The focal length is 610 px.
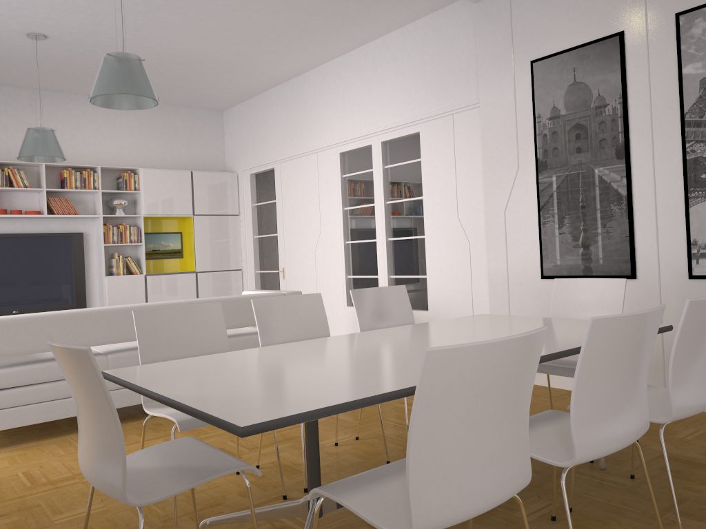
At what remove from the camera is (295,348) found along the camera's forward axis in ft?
9.38

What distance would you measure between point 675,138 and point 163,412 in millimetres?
3639

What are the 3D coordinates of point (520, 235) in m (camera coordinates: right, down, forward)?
(1.41, -0.13, 5.12)

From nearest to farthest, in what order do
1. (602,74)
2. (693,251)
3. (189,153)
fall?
1. (693,251)
2. (602,74)
3. (189,153)

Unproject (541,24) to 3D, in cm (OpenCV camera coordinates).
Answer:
(151, -182, 490)

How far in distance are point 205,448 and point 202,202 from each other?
708 cm

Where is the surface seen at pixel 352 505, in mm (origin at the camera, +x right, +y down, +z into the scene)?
(-1, 687, 1650)

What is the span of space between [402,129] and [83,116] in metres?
4.62

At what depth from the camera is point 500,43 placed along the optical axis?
5.22 m

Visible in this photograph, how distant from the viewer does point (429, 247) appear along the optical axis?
6.19m

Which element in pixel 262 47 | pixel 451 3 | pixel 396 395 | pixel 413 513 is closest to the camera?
pixel 413 513

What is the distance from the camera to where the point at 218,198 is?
9094 millimetres

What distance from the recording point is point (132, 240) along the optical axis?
834 cm

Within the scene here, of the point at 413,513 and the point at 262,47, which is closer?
the point at 413,513

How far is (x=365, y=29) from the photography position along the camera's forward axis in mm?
6413

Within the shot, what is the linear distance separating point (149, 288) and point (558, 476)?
21.7 feet

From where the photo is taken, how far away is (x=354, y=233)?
23.6 ft

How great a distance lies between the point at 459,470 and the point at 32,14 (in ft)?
19.3

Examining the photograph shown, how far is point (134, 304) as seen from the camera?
4519 millimetres

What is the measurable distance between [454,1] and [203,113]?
16.0ft

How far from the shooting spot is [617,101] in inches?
174

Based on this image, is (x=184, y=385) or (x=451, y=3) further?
(x=451, y=3)

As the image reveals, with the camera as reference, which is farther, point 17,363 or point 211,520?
point 17,363
